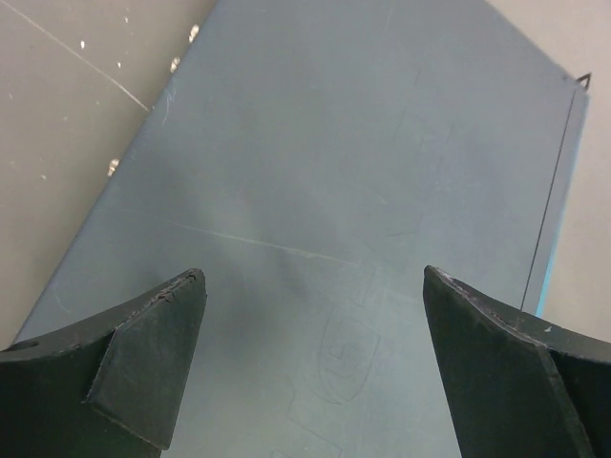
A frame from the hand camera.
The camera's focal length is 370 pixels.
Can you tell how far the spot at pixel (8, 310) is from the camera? About 7.3 inches.
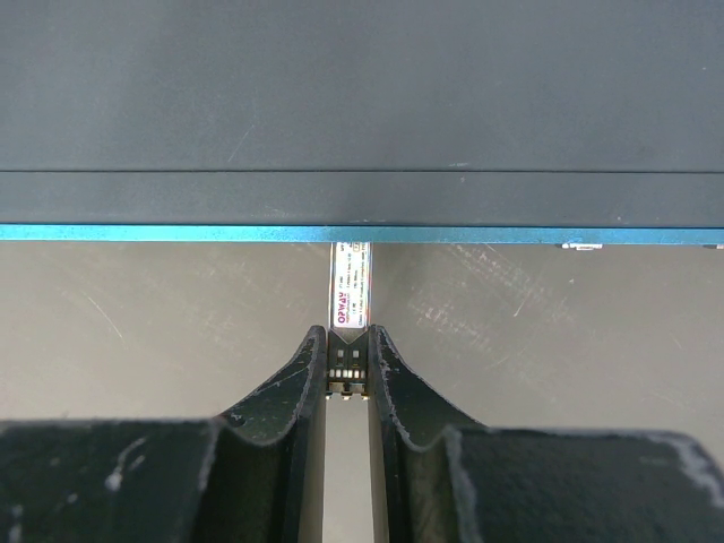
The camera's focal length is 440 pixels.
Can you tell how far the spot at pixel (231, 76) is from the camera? About 4.8 inches.
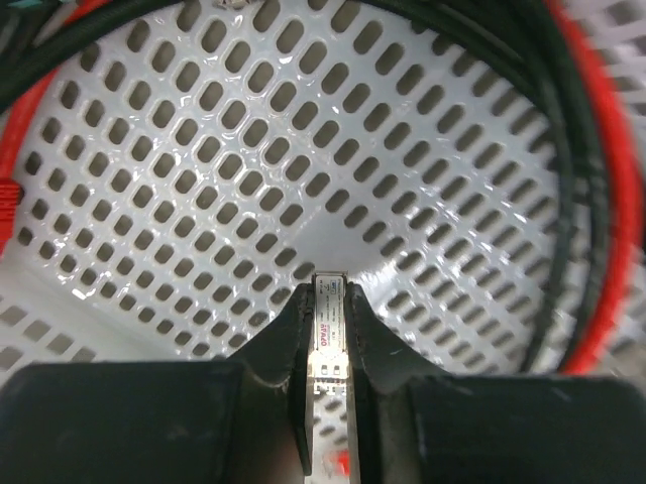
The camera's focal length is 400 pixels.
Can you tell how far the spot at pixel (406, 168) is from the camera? About 5.6 inches.
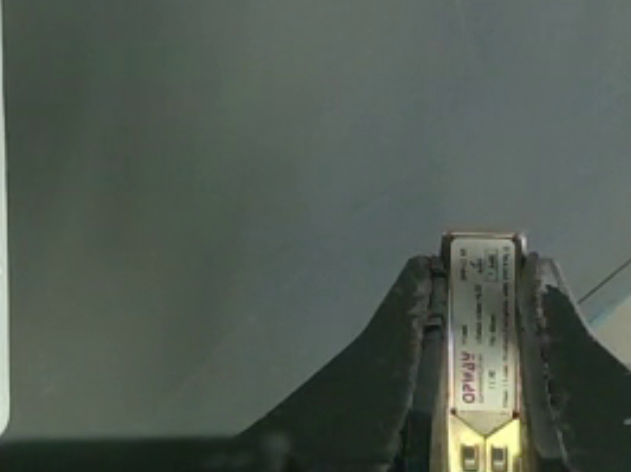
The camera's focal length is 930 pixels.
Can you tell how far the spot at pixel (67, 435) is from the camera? About 10.5 inches.
